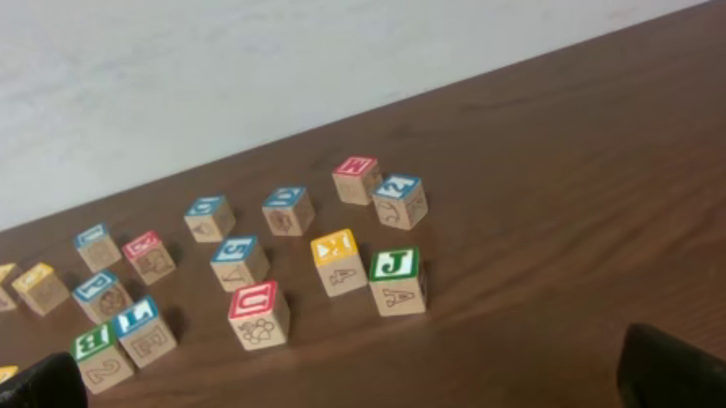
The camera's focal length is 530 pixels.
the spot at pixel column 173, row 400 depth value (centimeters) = 32.8
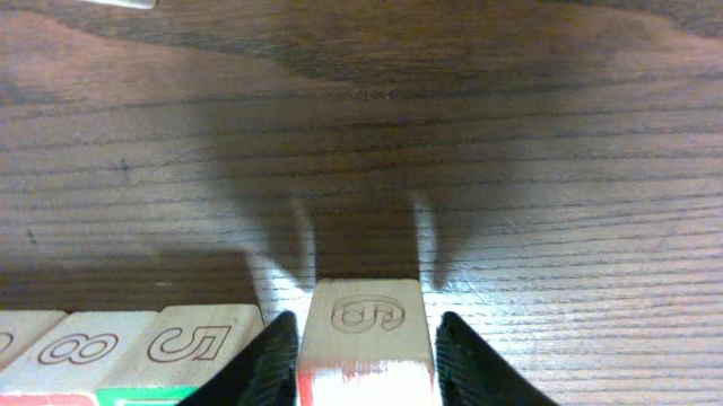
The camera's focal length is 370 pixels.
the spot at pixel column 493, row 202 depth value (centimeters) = 9.5
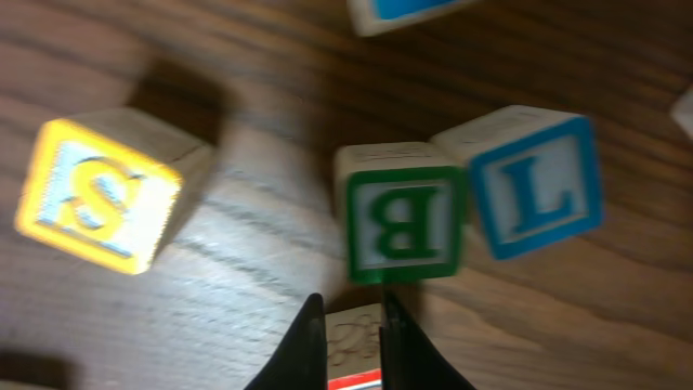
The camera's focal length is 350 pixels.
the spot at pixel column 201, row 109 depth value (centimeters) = 10.4
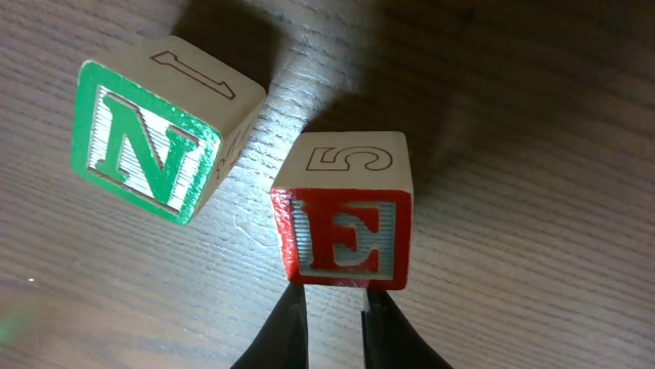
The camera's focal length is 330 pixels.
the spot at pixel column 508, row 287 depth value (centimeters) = 11.5
